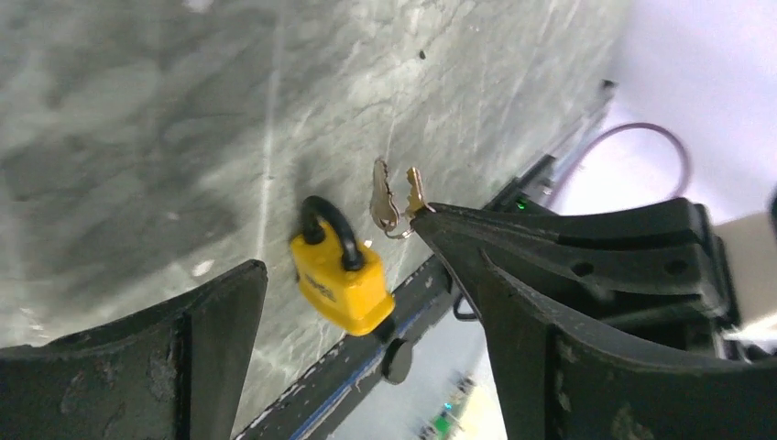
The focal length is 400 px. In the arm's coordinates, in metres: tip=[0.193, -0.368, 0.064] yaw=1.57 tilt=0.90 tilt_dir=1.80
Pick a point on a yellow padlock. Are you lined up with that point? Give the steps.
Yellow padlock: pixel (342, 280)
Going straight down, the gripper lands at: (282, 212)
Offset right in the picture ≈ 0.000 m
Offset up in the picture ≈ -0.019 m
Picture right, in the arm's axes = (cos(yaw), sin(yaw)) = (cos(1.57), sin(1.57)) = (0.001, 1.000)
Picture up, in the arm's axes = (-sin(yaw), cos(yaw)) = (-1.000, 0.001)
Move = offset right · picture right + offset up · picture up = 0.000 · (0.001, 1.000) + (-0.019) · (-1.000, 0.001) = (0.019, 0.000) m
Target = tip + move = (0.193, -0.368) + (0.019, 0.000) = (0.212, -0.368) m
Distance to move = √(0.019² + 0.000²) = 0.019 m
Lined up (within 0.02 m)? 0.019 < 0.02, so yes
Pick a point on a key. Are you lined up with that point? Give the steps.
Key: pixel (383, 196)
Going straight down, the gripper lands at: (282, 212)
Offset right in the picture ≈ 0.050 m
Offset up in the picture ≈ -0.012 m (measured in the arm's xy plane; from this camera angle, the point appears above the landing spot)
Picture right, in the arm's axes = (cos(yaw), sin(yaw)) = (cos(1.57), sin(1.57)) = (0.001, 1.000)
Picture up, in the arm's axes = (-sin(yaw), cos(yaw)) = (-1.000, 0.001)
Move = offset right · picture right + offset up · picture up = 0.050 · (0.001, 1.000) + (-0.012) · (-1.000, 0.001) = (0.012, 0.050) m
Target = tip + move = (0.193, -0.368) + (0.012, 0.050) = (0.205, -0.318) m
Distance to move = √(0.012² + 0.050²) = 0.051 m
Lined up (within 0.02 m)? 0.051 ≥ 0.02, so no
